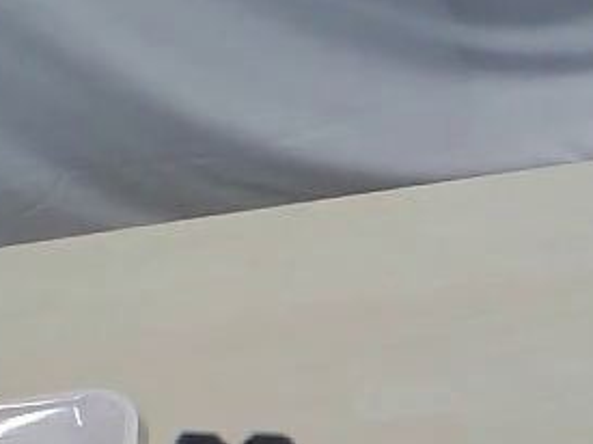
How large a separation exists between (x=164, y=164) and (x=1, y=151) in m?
0.120

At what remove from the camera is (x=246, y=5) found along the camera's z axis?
28.73 inches

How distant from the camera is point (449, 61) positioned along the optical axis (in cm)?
76.6

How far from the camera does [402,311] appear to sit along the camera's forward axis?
1.844 ft

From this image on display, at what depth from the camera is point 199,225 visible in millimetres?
684

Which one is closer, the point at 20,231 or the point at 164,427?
the point at 164,427

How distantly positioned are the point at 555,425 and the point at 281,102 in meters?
0.367

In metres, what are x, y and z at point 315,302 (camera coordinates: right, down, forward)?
(0.010, 0.044, 0.578)

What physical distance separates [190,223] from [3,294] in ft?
0.431

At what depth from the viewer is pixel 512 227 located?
63.5 centimetres

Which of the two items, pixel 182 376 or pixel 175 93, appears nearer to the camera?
pixel 182 376

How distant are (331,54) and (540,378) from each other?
32.9 centimetres

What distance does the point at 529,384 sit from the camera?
0.493 m

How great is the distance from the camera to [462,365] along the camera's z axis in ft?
1.681

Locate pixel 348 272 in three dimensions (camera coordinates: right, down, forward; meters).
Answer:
(0.029, 0.029, 0.607)

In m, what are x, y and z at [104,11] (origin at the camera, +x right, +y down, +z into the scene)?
(-0.131, -0.144, 0.721)

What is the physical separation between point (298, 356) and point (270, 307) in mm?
53

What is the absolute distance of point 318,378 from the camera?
0.513 metres

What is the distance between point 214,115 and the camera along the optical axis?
0.766m

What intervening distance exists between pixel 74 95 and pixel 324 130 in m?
0.182
